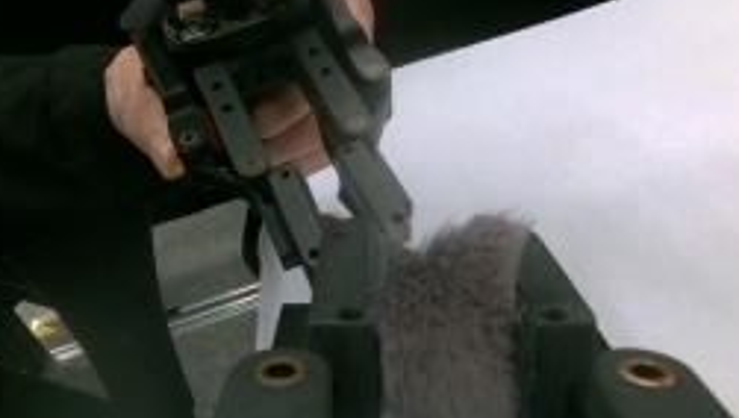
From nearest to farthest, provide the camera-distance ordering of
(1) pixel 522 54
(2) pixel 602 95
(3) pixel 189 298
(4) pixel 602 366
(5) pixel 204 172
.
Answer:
(4) pixel 602 366, (5) pixel 204 172, (2) pixel 602 95, (1) pixel 522 54, (3) pixel 189 298

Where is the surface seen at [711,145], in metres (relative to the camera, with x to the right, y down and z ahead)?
(0.172, -0.032, 0.323)

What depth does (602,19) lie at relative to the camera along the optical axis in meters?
0.492

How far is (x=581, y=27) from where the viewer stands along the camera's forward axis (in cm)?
49.0

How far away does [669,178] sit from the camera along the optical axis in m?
0.311

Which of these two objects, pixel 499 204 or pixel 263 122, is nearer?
pixel 263 122

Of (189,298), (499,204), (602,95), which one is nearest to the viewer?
(499,204)

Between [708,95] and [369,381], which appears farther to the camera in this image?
[708,95]

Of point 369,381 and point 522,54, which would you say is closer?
point 369,381

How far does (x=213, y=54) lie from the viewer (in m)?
0.209

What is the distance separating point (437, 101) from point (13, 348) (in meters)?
1.396

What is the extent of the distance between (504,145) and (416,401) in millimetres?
318

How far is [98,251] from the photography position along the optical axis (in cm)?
43.4

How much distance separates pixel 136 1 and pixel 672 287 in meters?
0.228

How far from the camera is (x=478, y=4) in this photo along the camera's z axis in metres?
0.826

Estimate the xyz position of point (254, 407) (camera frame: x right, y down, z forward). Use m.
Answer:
(-0.011, 0.020, 0.063)

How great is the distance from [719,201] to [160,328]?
389 mm

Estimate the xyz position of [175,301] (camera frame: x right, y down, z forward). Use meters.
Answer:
(-0.491, 0.236, 1.611)

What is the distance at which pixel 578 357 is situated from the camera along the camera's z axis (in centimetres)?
7.2

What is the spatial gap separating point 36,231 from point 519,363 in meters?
0.370

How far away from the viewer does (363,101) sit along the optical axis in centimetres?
19.7

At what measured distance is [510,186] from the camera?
0.345 m
